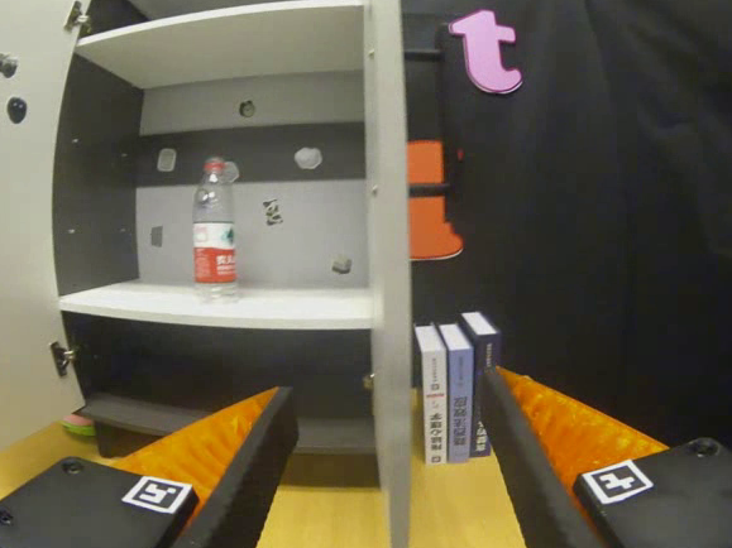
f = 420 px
Identify the one closer to the camera: the spot at pixel (449,352) or the spot at pixel (507,18). Reply in plain English. Should be the spot at pixel (449,352).
Identify the one closer to the camera: the spot at pixel (118,316) or the spot at pixel (527,86). Reply in plain English. Should be the spot at pixel (118,316).
Identify the one closer to the camera: the spot at pixel (611,225) or the spot at pixel (261,49). Reply in plain English. Should be the spot at pixel (261,49).
What's the camera depth reading for the spot at pixel (124,168)? Reply in plain English. That's 69.5 centimeters.
